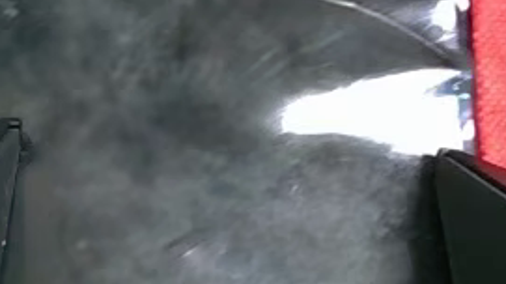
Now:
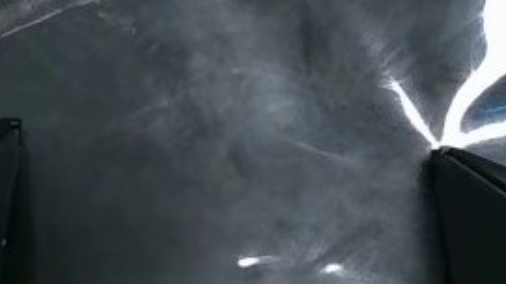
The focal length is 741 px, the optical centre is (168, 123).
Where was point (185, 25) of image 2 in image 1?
[65, 11]
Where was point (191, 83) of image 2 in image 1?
[63, 67]
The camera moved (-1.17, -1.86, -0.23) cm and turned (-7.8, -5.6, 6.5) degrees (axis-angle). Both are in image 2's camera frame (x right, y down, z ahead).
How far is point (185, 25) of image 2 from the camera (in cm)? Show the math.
In image 1: (65, 11)
Lens distortion: small
Corrected for the turn = (65, 11) rotated by (7.8, 5.6, -6.5) degrees = (118, -85)
Parallax in y = -85 - 25 = -110 px
Pixels from centre = -85 - 123 = -208 px
Depth = (focal length * move down - pixels from centre * move ahead) / parallax = (741 * (-1.86) - (-208) * (-0.23)) / (-110) = (-1378.26 - 47.84) / (-110) = -1426.1 / (-110) = 13.0 cm
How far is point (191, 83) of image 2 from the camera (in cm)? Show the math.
In image 1: (63, 67)
Lens distortion: small
Corrected for the turn = (63, 67) rotated by (7.8, 5.6, -6.5) degrees = (123, -27)
Parallax in y = -27 - 83 = -110 px
Pixels from centre = -27 - 123 = -150 px
Depth = (focal length * move down - pixels from centre * move ahead) / parallax = (741 * (-1.86) - (-150) * (-0.23)) / (-110) = (-1378.26 - 34.5) / (-110) = -1412.76 / (-110) = 12.8 cm
